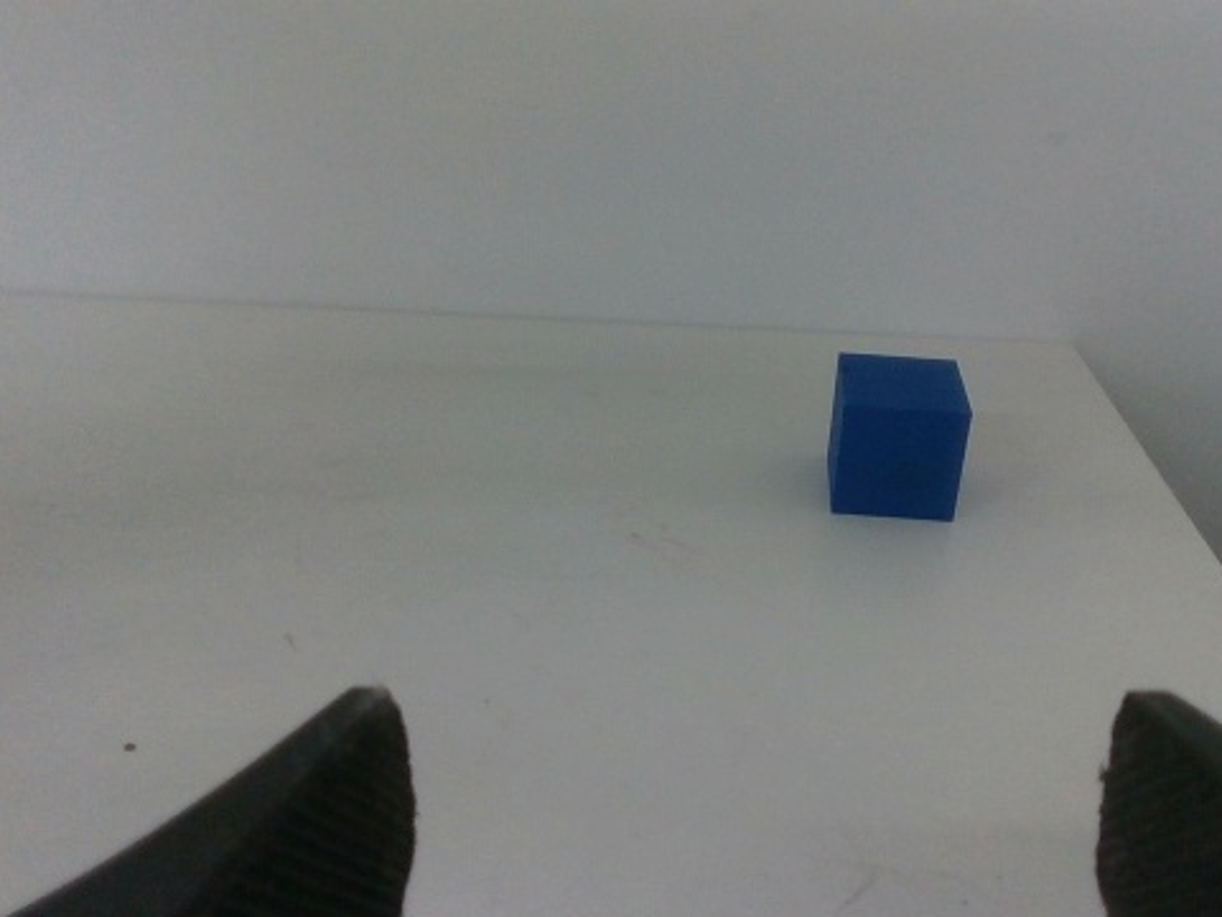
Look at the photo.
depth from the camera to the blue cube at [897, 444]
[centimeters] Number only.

45.3

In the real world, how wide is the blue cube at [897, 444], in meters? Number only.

0.052

